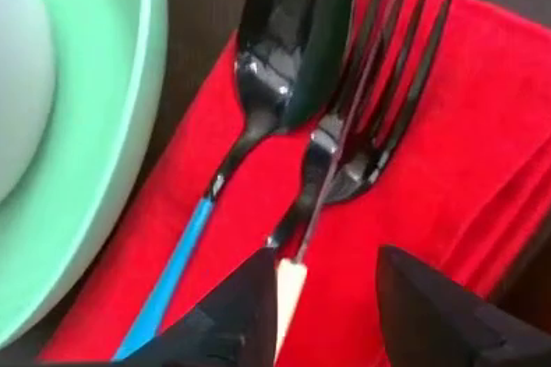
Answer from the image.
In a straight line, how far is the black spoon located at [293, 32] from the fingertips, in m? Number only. 0.071
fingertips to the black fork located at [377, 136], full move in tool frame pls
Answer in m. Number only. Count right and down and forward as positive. (0.018, -0.023, 0.036)
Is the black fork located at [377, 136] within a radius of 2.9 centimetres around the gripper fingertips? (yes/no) No
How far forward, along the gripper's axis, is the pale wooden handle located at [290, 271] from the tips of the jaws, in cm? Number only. 2.5
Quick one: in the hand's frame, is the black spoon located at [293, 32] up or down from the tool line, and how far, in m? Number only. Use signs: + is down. -0.052
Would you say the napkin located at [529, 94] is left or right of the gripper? right
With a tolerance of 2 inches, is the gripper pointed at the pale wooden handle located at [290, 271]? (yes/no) Yes
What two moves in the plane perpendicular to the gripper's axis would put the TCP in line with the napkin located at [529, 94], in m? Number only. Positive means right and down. (0.053, -0.038)
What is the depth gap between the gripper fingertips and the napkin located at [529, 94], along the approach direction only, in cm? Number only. 2.1
